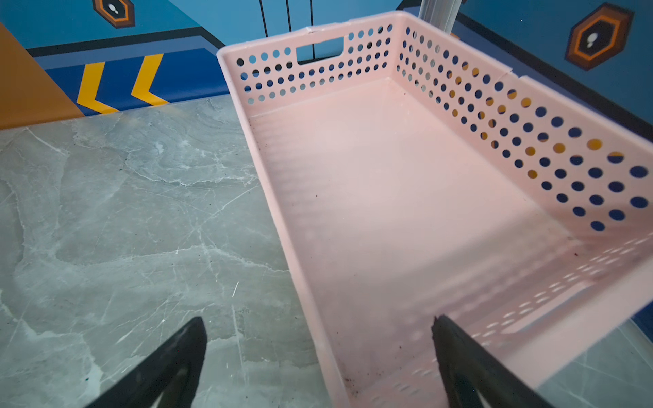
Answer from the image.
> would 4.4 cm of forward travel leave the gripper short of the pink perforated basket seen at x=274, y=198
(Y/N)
Y
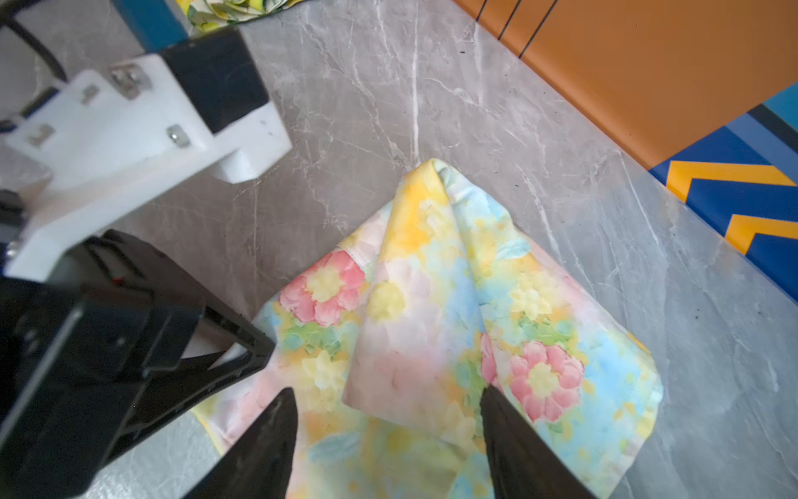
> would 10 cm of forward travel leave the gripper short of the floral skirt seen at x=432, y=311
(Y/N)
N
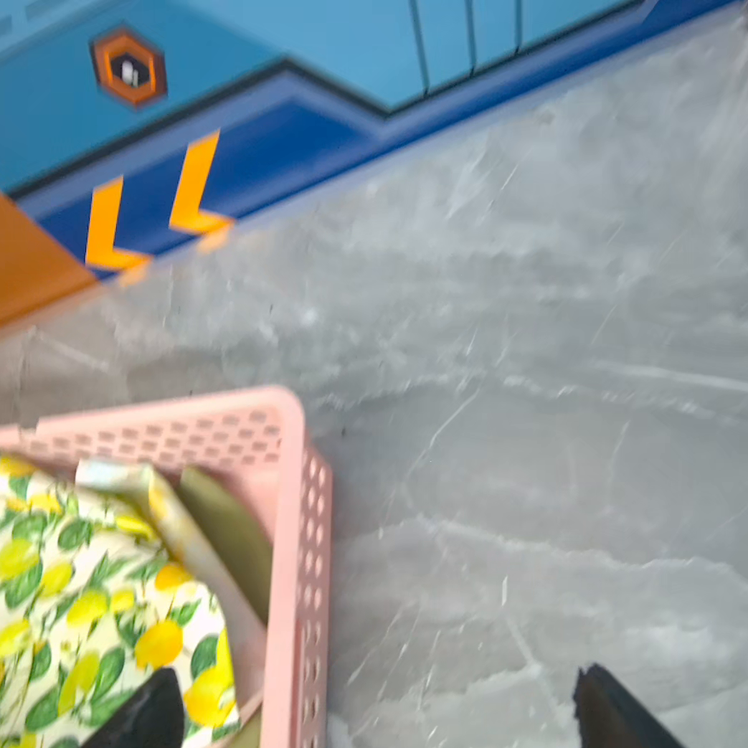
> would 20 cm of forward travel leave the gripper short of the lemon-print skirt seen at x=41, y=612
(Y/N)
N
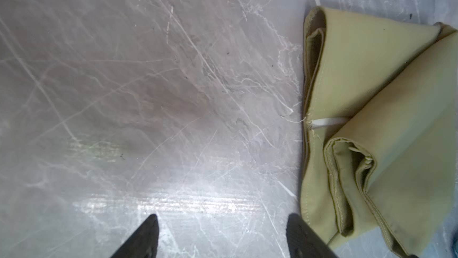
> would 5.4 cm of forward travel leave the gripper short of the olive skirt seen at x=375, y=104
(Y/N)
Y
